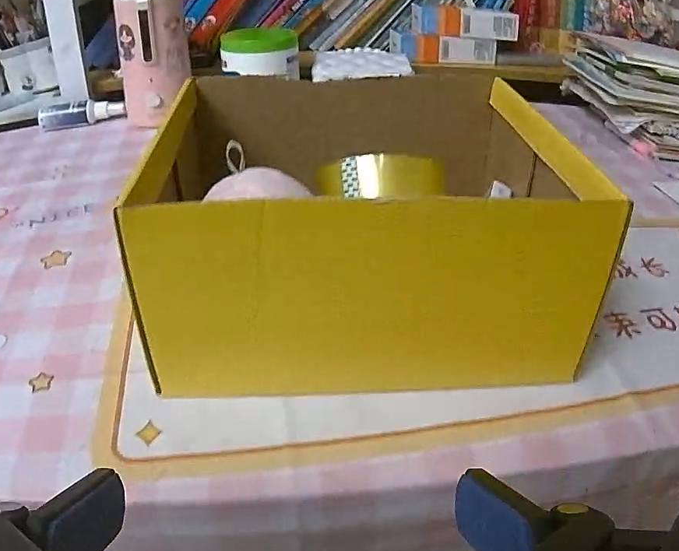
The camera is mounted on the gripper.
1. Not the pixel distance, the real one: how far is pixel <448, 384> from the yellow box at <369, 289>, in mm?
distance from pixel <448, 384> to the yellow box at <369, 289> is roughly 84 mm
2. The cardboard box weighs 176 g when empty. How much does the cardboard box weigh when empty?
176 g
3. how far away is pixel <47, 110> from the camera in this shot
I need it in mm.
The camera is separated from pixel <47, 110> by 686 mm.
4. Estimate how far from the lens the yellow box at <369, 289> is. I need it in mm.
The z-distance from the camera to the yellow box at <369, 289> is 279 mm.
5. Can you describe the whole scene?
An open yellow cardboard box sits on a table covered with a pink and white checked tablecloth, and a roll of tape and a round pink object with a loop show above its front edge. Behind it are a row of books, a tub with a green lid, a pink container and a stack of papers. Two dark gripper fingers reach in at the bottom of the picture.
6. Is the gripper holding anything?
No, nothing is between its fingers.
7. Depth reading at pixel <13, 218>, in mm?
Seen from the camera, pixel <13, 218> lies at a depth of 496 mm.
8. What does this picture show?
It shows an open cardboard box with a few items inside, standing on a patterned tablecloth in front of a gripper.
